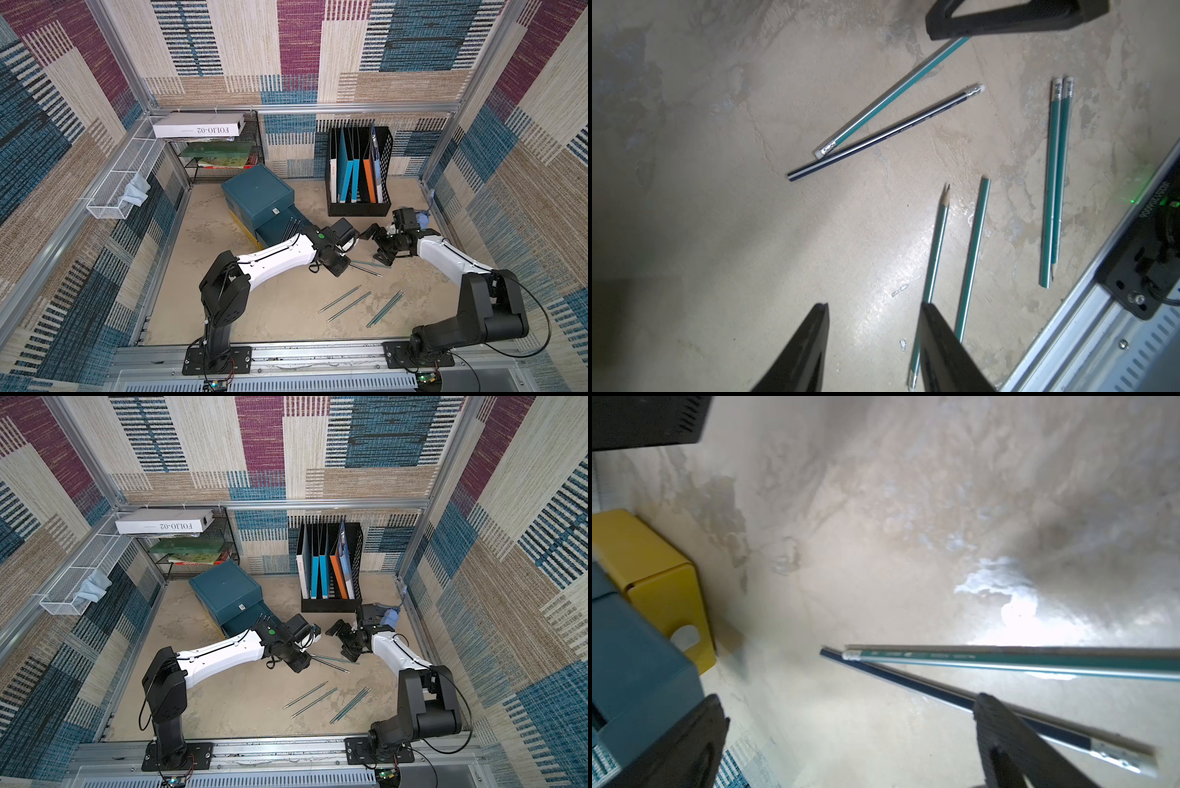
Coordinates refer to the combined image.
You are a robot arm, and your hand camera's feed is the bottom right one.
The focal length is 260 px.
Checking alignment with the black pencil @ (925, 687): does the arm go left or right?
right

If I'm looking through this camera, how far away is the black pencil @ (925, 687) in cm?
16.8

